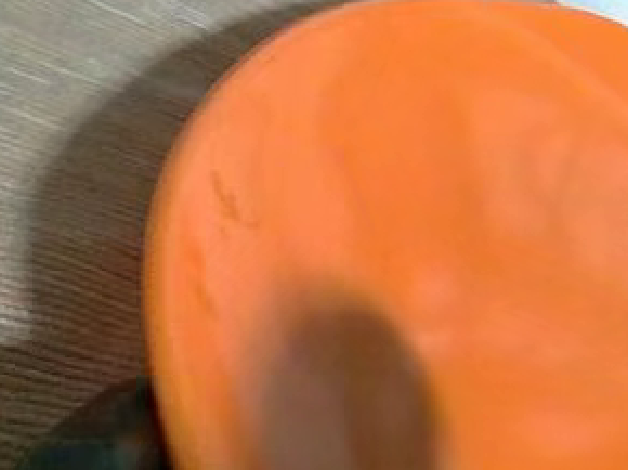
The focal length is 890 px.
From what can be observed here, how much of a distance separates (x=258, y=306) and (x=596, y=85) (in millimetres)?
131

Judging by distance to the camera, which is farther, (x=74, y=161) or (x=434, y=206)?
(x=434, y=206)

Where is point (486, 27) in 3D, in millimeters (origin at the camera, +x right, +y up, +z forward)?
(37, 44, 193)

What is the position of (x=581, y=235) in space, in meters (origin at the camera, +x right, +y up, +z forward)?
(0.055, 0.000, 0.178)

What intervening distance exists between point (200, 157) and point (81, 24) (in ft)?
0.131

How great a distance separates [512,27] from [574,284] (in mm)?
65

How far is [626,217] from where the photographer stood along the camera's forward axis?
19.3cm

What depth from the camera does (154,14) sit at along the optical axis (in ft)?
0.510

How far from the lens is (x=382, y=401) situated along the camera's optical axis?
4.60 inches

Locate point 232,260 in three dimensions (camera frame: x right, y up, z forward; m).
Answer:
(-0.010, -0.004, 0.114)

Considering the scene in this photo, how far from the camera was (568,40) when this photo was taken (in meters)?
0.213

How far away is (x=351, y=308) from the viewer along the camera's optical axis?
125 mm

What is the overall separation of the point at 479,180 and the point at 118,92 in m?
0.068

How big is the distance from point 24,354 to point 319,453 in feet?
0.120

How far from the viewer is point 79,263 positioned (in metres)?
0.113

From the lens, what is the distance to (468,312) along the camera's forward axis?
142 mm

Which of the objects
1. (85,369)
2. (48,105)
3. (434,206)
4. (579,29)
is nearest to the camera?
(85,369)

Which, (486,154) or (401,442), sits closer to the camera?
(401,442)

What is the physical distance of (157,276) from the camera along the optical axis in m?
0.098

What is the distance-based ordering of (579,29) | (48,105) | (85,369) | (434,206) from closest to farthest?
(85,369) < (48,105) < (434,206) < (579,29)

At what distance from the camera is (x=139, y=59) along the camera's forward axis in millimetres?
145

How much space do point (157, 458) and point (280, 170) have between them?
0.193 ft
